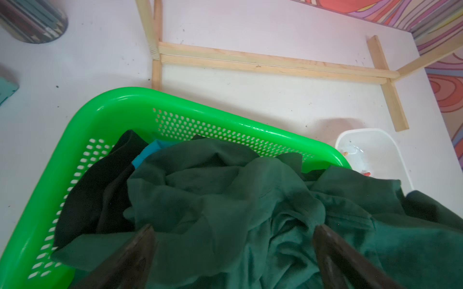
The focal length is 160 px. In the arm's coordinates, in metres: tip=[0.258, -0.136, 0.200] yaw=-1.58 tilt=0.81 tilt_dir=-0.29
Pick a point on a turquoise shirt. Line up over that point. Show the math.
Turquoise shirt: pixel (145, 153)
Going straight down, the gripper lands at: (201, 208)
Offset right in the image ≈ -0.080 m
Offset up in the image ≈ 0.069 m
Image right, in the arm's axes = (cos(yaw), sin(yaw)) = (cos(-1.58), sin(-1.58)) = (-0.009, -1.000)
Image up, in the arm's axes = (-sin(yaw), cos(yaw)) = (1.000, -0.009)
Move = offset right * image right + offset up * image up = -0.080 * (-0.009, -1.000) + 0.069 * (1.000, -0.009) = (0.070, 0.079) m
Target = tip + move = (0.258, -0.136) + (0.070, 0.079) = (0.328, -0.057) m
Length of the move = sqrt(0.070^2 + 0.079^2) = 0.106 m
Lined up before moving (within 0.02 m)? 0.106 >= 0.02, so no
